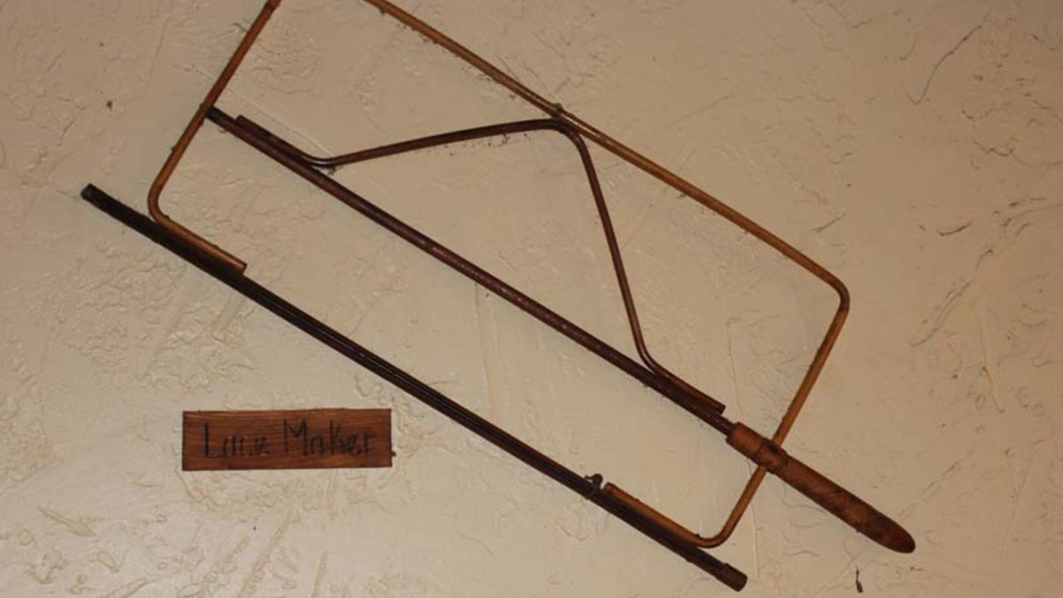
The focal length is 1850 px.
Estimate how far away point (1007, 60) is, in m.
1.32
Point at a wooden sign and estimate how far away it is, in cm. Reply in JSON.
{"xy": [285, 440], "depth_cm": 115.0}
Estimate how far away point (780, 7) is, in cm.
127.3
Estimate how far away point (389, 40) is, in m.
1.20
